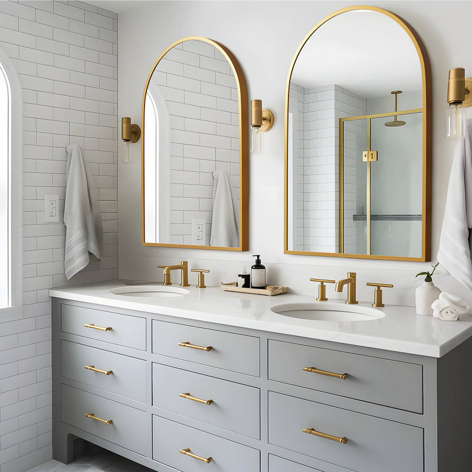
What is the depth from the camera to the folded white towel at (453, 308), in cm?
188.1
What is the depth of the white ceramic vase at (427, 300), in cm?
195.1
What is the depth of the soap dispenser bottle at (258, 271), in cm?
252.3
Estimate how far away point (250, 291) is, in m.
2.486
